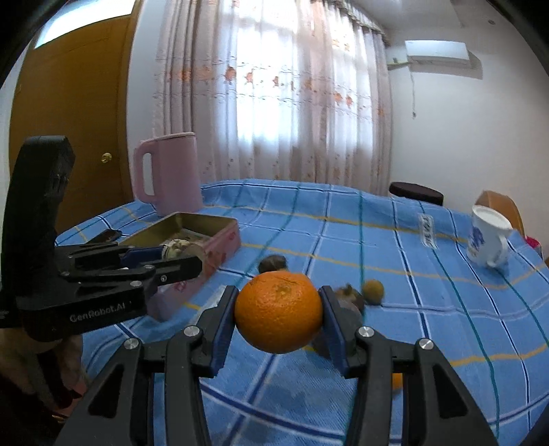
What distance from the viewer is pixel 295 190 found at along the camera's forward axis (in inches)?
20.04

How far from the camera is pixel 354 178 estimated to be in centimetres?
197.6

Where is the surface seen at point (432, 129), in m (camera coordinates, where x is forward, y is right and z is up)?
(1.661, 1.755, 1.198)

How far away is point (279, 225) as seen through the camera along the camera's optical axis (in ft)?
1.41

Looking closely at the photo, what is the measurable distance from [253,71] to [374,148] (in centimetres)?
148.8

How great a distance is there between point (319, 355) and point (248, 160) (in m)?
1.26

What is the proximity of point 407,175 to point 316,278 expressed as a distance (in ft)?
8.16

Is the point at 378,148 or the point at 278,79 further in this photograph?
the point at 378,148

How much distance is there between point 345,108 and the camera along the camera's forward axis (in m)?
1.56

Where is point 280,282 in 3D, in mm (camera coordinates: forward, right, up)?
(103, 2, -23)

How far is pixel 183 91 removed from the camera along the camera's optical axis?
837mm

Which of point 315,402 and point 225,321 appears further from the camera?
point 315,402

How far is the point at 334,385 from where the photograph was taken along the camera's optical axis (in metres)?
0.13

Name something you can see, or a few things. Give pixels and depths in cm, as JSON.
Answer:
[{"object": "blue checked tablecloth", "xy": [429, 309], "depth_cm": 19.4}]

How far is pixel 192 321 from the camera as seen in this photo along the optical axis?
7.83 inches

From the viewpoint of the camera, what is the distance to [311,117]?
1.32 m

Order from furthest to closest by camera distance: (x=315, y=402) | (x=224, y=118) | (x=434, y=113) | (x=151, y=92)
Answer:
1. (x=434, y=113)
2. (x=224, y=118)
3. (x=151, y=92)
4. (x=315, y=402)

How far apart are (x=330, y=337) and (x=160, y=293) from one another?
0.594 ft
